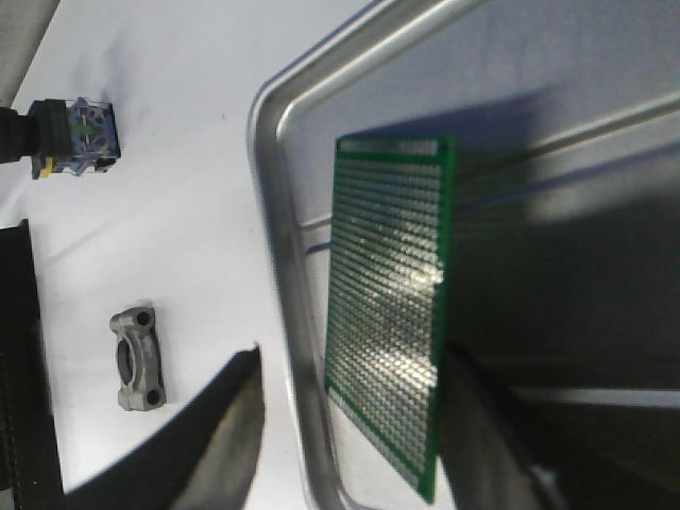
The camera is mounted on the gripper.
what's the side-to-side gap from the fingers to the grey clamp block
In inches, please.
left: 4.2 inches
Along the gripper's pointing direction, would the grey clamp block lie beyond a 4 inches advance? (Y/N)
Y
